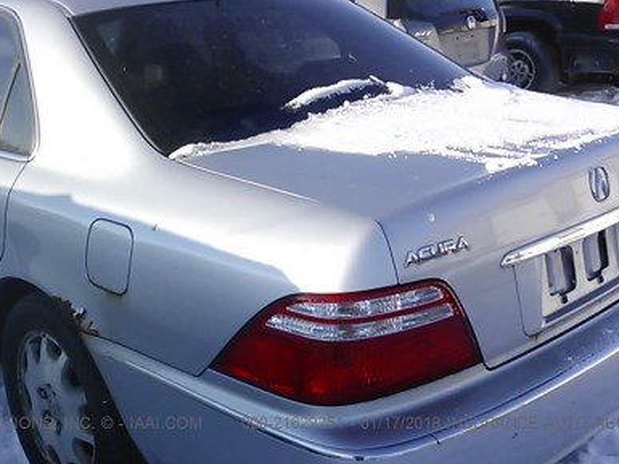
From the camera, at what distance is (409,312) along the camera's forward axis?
6.37ft

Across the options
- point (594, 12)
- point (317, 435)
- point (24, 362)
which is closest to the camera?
point (317, 435)

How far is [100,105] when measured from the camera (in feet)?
8.16

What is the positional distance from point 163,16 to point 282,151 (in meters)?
0.82

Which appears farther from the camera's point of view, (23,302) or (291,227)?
(23,302)

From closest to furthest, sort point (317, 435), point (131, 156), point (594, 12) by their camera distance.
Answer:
point (317, 435), point (131, 156), point (594, 12)

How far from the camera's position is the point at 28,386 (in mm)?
2804

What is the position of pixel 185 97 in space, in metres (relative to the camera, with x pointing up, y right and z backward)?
(0.40, -0.37, -2.58)

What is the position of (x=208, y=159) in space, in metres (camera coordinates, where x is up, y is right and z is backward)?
(0.19, -0.27, -2.30)

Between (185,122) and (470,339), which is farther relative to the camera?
(185,122)

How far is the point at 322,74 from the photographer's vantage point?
294 centimetres

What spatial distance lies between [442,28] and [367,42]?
387 centimetres

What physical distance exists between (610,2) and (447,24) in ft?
7.38

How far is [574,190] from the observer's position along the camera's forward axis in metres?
2.29

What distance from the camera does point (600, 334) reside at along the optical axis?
7.91 feet

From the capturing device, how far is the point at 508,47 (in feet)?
29.5

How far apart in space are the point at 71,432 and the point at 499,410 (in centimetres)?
131

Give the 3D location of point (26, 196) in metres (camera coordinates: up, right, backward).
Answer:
(0.11, -0.85, -2.56)

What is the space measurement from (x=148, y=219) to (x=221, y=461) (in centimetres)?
62

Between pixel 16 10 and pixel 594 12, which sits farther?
pixel 594 12

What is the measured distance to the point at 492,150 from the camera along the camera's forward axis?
2.35 meters

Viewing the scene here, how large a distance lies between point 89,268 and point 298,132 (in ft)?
2.35

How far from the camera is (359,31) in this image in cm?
332
